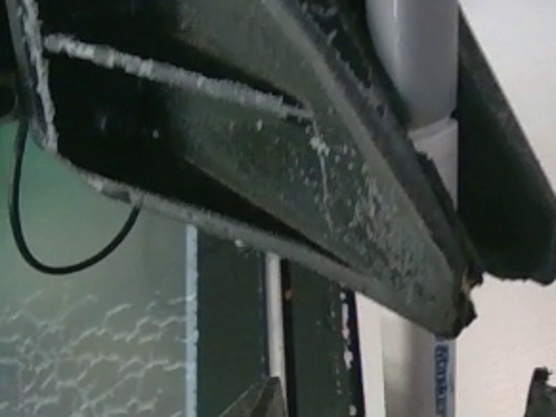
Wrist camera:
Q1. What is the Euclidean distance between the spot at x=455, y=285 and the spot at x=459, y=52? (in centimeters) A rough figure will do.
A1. 3 centimeters.

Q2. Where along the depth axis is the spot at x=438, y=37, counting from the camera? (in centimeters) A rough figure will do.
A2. 11 centimeters.

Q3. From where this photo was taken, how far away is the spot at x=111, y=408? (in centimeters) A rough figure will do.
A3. 57 centimeters.

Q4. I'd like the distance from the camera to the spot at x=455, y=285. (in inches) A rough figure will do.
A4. 4 inches.

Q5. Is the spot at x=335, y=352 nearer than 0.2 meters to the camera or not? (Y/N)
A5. N.

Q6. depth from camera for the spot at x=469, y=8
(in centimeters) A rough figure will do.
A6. 49 centimeters.

